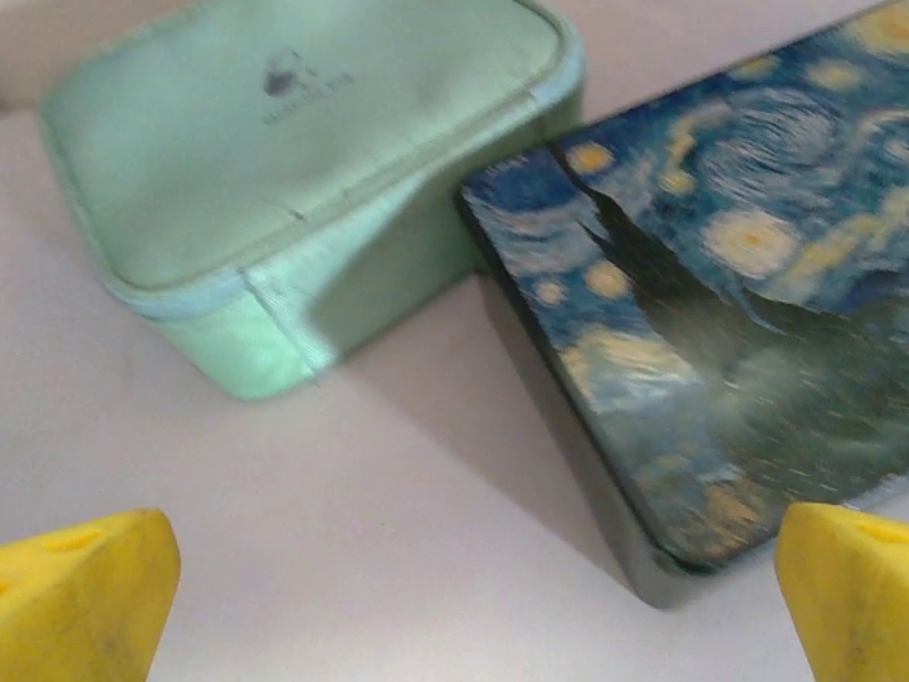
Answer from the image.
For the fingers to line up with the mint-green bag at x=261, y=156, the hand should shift 9.9cm to the left.
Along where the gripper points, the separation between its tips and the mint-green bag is 21.5cm.
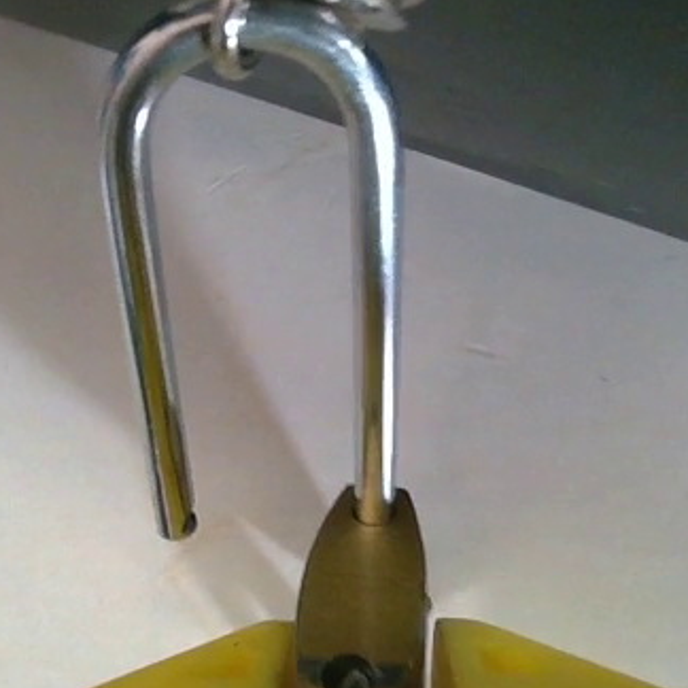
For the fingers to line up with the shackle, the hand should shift 0.7cm to the left.
